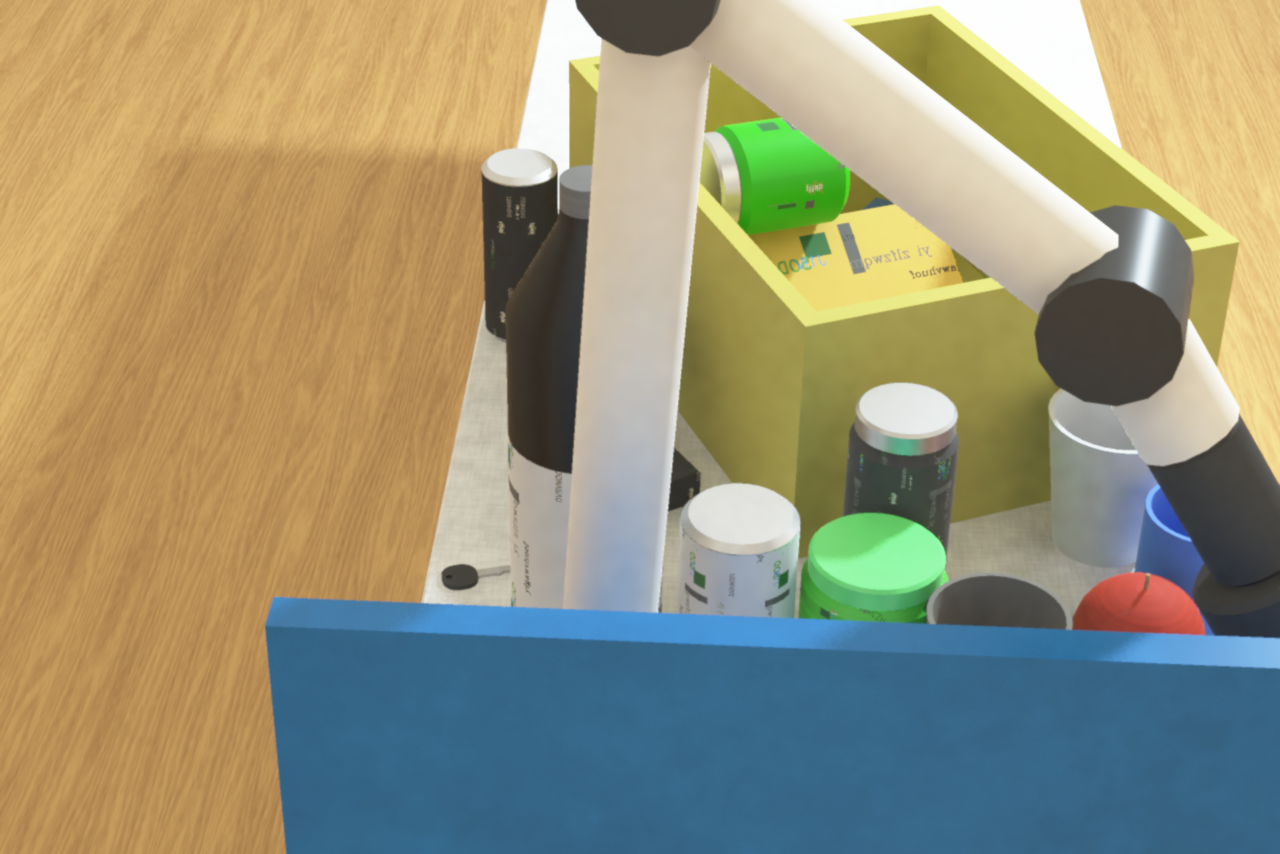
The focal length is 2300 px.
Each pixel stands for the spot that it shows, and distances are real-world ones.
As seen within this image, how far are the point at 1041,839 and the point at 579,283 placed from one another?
38.0 cm

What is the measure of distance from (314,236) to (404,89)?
48.4cm

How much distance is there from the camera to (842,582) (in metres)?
1.258

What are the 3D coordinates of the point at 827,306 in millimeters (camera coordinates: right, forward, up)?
(127, 1566, 82)

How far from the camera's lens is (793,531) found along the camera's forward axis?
1.261m

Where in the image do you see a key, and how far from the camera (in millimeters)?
(468, 575), 1417 millimeters

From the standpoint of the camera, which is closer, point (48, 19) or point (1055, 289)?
point (1055, 289)

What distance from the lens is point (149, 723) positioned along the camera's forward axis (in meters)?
2.303

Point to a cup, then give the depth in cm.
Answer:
(1095, 483), 139.7 cm

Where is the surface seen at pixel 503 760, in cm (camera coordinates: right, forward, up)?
(-5.9, 99.4, -14.4)

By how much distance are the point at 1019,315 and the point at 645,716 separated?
0.522m

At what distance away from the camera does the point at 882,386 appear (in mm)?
1334

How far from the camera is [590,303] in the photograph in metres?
1.037

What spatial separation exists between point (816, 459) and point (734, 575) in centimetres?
17.2

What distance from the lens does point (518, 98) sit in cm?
353.6

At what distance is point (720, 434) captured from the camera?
4.966 feet

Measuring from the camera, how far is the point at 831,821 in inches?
39.53

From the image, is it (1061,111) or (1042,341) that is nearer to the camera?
(1042,341)
